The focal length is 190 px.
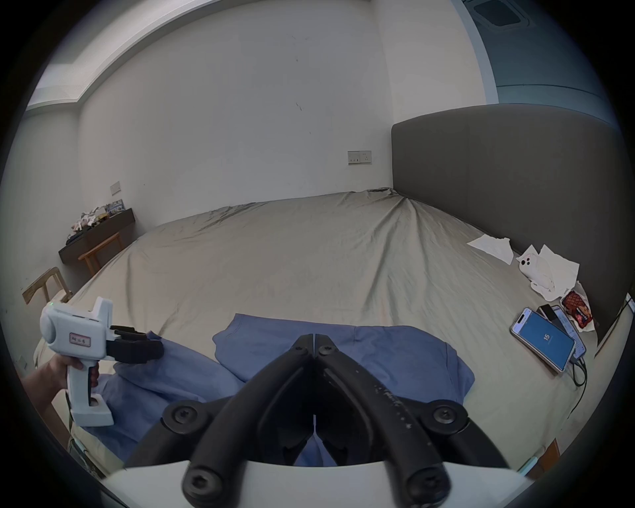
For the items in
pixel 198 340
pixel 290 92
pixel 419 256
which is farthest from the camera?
pixel 290 92

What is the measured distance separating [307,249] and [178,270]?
43.8 cm

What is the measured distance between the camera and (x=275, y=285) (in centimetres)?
41.6

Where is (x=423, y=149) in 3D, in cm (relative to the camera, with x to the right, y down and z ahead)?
(57.3, -56.7, 80.6)

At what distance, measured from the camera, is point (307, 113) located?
103.8 centimetres

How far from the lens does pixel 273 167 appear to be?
3.902ft

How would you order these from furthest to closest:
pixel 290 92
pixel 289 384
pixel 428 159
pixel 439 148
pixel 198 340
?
pixel 290 92 > pixel 428 159 > pixel 439 148 > pixel 198 340 > pixel 289 384

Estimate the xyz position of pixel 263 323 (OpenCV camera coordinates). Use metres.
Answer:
(-0.097, 0.125, 0.314)

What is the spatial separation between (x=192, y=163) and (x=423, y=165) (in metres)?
1.53

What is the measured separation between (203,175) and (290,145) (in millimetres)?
677

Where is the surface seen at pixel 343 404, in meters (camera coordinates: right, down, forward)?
(0.011, 0.061, 0.060)

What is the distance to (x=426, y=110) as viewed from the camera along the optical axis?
724 millimetres

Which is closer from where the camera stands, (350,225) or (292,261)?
(292,261)

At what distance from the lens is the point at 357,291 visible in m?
0.37

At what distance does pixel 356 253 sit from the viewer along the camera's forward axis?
509 millimetres

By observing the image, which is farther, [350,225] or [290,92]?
[290,92]

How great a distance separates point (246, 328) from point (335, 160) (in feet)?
4.03

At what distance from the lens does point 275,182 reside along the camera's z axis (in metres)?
1.24

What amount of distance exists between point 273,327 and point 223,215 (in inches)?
39.95

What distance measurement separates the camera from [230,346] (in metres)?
0.27

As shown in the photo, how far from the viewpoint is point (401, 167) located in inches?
42.72

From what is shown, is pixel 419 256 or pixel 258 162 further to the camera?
pixel 258 162

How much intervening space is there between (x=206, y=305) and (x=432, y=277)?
51.4cm
